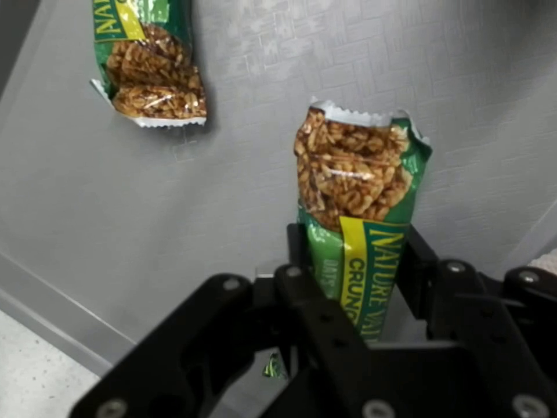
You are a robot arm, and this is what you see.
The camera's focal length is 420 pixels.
Tell me the distance from the camera to the green-wrapped granola bar at (356, 175). Use cm. A rough figure will do.
14
How far away does point (3, 203) sit from the point where this was shot? Use cm. A rough figure will do.
24
Please tell me the depth of point (250, 134) as seen from the camera. Use cm. A rough figure will do.
21
